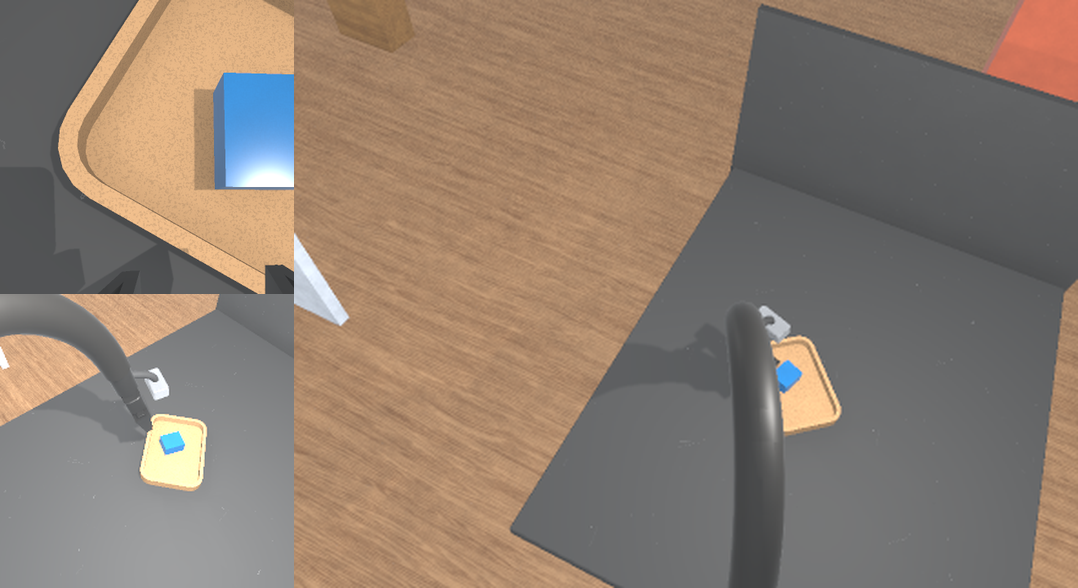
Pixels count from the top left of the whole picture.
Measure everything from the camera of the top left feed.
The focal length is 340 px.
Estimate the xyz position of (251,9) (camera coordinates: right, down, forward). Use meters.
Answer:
(0.053, -0.070, 0.167)

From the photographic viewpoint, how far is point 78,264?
0.153 m

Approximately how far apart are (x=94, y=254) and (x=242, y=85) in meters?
0.098

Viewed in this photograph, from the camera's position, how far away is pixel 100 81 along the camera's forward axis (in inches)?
5.72

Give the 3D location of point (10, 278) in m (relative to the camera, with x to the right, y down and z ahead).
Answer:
(-0.059, 0.057, 0.153)

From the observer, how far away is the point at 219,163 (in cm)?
14.2

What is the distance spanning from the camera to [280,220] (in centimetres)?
15.0

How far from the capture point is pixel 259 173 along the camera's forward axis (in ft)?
0.421

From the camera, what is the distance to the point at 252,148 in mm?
130

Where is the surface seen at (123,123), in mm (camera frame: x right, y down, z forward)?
(-11, -11, 159)

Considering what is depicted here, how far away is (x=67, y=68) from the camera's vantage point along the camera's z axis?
0.551 ft

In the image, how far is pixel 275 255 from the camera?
0.484 ft

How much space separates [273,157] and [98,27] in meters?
0.106

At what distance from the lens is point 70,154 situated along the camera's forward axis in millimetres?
140

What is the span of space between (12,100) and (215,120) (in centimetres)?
9.7
